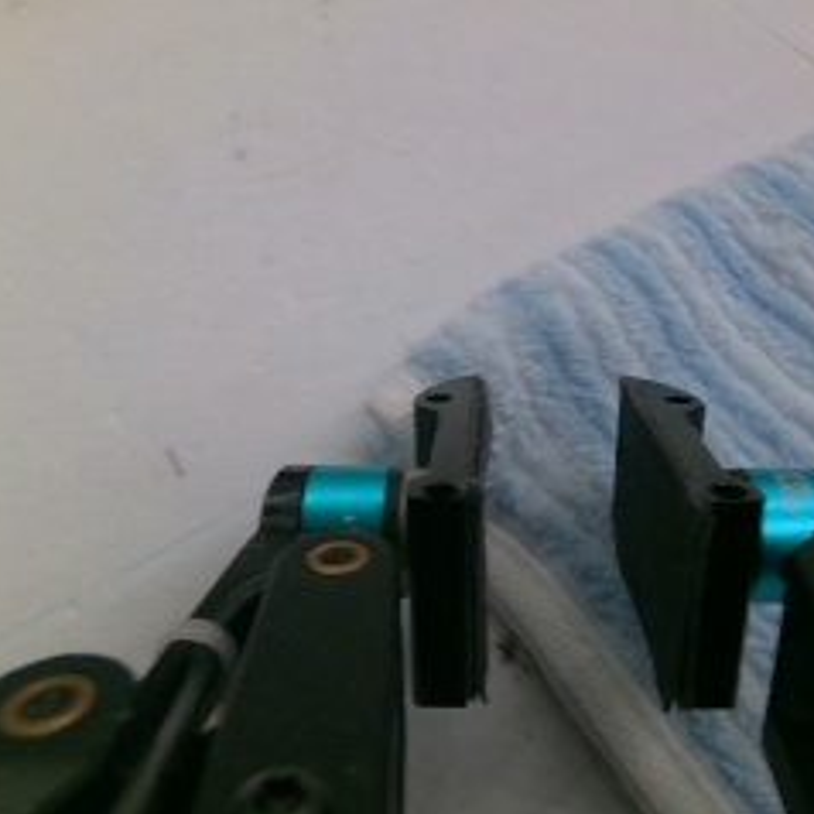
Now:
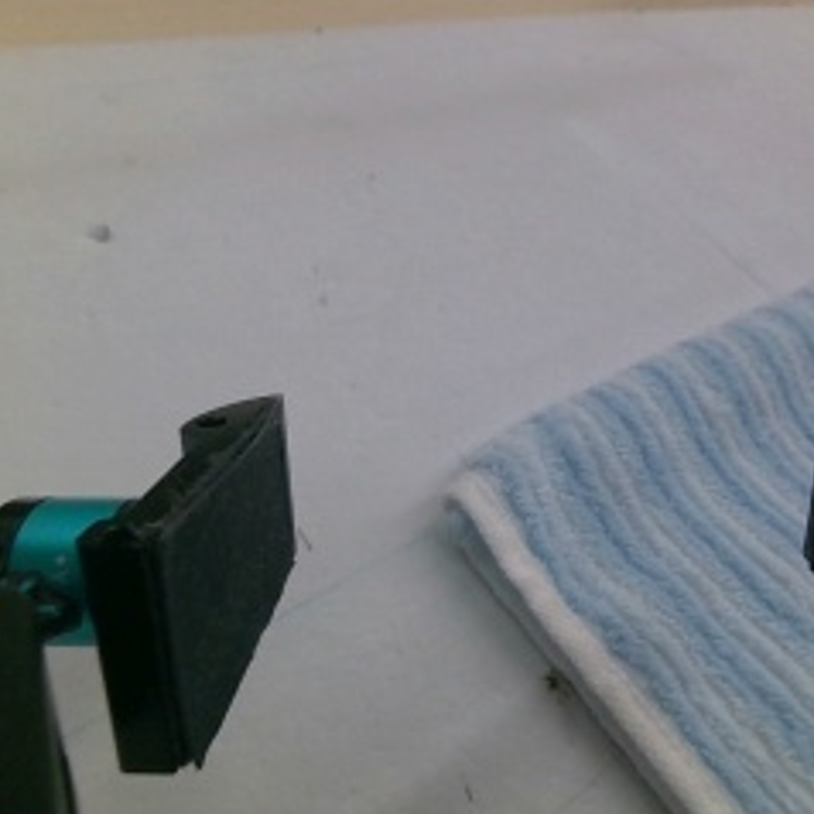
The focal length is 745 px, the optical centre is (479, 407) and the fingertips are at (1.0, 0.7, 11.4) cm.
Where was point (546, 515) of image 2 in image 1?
[510, 428]
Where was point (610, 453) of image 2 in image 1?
[614, 332]
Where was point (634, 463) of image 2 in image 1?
[651, 343]
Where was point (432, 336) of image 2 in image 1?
[382, 193]
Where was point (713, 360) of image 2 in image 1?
[772, 183]
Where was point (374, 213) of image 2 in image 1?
[322, 45]
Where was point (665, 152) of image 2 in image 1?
out of view
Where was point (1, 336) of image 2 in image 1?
out of view
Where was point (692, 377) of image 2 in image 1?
[740, 215]
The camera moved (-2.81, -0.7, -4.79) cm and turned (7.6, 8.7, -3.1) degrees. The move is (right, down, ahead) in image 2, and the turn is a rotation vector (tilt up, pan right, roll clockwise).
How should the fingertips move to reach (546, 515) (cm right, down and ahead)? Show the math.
Same point in image 1: (510, 428)
Lens distortion: small
Corrected for the turn = (510, 428) rotated by (-7.6, -8.7, 3.1) degrees = (392, 527)
Shift in x = 392 - 546 = -154 px
Pixels from centre = 392 - 479 = -87 px
Depth = (focal length * move right - pixels from centre * move ahead) / shift = (745 * (-2.81) - (-87) * (-4.79)) / (-154) = (-2093.45 - 416.73) / (-154) = -2510.18 / (-154) = 16.3 cm
Right of the camera = (x - centre x) * depth / focal length = (546 - 479) * 16.3 / 745 = 1.5 cm
Down from the camera = (y - centre y) * depth / focal length = (515 - 407) * 16.3 / 745 = 2.4 cm
From the fingertips = (right, down, depth) - fingertips = (1.5, 2.4, 16.3) - (1.0, 0.7, 11.4) = (0.5, 1.7, 4.9) cm
Between the fingers? no
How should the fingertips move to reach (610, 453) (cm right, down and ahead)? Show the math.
Same point in image 1: (614, 332)
Lens distortion: small
Corrected for the turn = (614, 332) rotated by (-7.6, -8.7, 3.1) degrees = (500, 436)
Shift in x = 500 - 610 = -110 px
Pixels from centre = 500 - 479 = 21 px
Depth = (focal length * move right - pixels from centre * move ahead) / shift = (745 * (-2.81) - 21 * (-4.79)) / (-110) = (-2093.45 - (-100.59)) / (-110) = -1992.86 / (-110) = 18.1 cm
Right of the camera = (x - centre x) * depth / focal length = (610 - 479) * 18.1 / 745 = 3.2 cm
Down from the camera = (y - centre y) * depth / focal length = (453 - 407) * 18.1 / 745 = 1.1 cm
From the fingertips = (right, down, depth) - fingertips = (3.2, 1.1, 18.1) - (1.0, 0.7, 11.4) = (2.2, 0.4, 6.7) cm
Between the fingers? no
